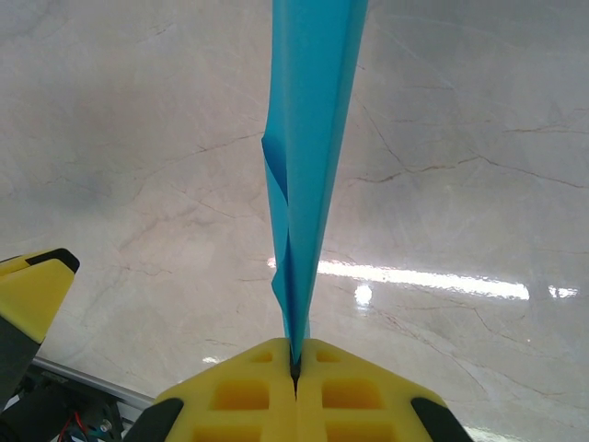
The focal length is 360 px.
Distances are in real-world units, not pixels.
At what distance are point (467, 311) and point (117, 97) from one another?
0.281 m

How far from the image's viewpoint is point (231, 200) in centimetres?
25.5

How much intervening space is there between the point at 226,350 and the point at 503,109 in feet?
0.862

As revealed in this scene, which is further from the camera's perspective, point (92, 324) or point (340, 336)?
point (92, 324)

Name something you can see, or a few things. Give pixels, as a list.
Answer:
- thin teal-blue folded paper sheet [313,110]

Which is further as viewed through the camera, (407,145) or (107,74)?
(107,74)

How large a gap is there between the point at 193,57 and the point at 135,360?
0.987 ft

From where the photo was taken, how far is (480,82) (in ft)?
0.561

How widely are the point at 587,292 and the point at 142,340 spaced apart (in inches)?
13.87

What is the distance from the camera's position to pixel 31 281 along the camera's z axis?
178mm

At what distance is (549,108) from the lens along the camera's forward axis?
0.535 feet

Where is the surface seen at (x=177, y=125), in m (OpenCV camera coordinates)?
(-0.080, -0.068, 0.254)

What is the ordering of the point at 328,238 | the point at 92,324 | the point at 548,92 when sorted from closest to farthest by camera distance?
the point at 548,92 → the point at 328,238 → the point at 92,324

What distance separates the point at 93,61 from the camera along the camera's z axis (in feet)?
0.878

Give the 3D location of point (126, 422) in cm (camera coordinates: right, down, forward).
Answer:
(-19.3, 23.6, 42.2)

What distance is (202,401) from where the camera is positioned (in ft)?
0.207

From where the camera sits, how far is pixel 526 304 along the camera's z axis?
0.635ft

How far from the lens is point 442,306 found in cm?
21.4
